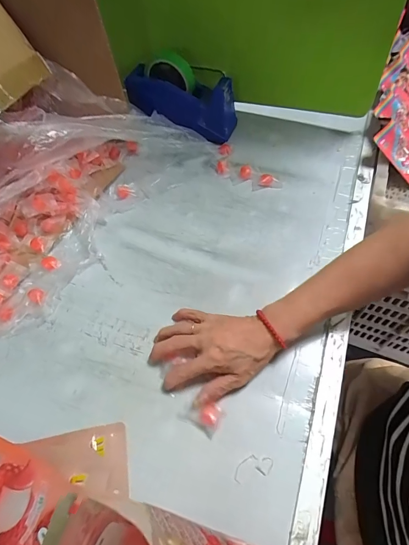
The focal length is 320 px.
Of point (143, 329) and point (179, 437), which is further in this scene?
point (143, 329)

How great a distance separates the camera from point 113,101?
55.0cm

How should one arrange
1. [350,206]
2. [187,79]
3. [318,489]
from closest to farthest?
[318,489]
[350,206]
[187,79]

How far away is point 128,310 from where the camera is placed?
0.452 m

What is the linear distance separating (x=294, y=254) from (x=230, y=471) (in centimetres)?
29.5

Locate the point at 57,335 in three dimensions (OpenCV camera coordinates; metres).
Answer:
(-0.203, 0.087, 0.438)

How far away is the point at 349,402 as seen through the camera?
44.8 cm

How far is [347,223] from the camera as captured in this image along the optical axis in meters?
0.501

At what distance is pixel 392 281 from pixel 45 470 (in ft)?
1.394

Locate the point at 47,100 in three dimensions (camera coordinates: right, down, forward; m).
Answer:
(-0.252, -0.275, 0.508)

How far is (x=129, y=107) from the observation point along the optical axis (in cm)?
56.1

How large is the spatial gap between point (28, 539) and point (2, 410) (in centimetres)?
14.0

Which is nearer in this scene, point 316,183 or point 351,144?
point 316,183

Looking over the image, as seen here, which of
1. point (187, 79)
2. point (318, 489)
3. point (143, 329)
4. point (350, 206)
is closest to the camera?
point (318, 489)

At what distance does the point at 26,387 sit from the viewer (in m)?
0.401

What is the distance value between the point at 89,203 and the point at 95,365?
0.911ft

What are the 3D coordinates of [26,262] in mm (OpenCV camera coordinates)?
(-277, -15, 494)

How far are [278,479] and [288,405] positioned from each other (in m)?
0.075

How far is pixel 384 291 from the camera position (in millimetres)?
350

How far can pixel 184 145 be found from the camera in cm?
59.2

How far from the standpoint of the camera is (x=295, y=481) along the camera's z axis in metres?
0.329

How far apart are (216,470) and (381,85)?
31.08 inches

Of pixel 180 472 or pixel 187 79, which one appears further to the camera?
pixel 187 79
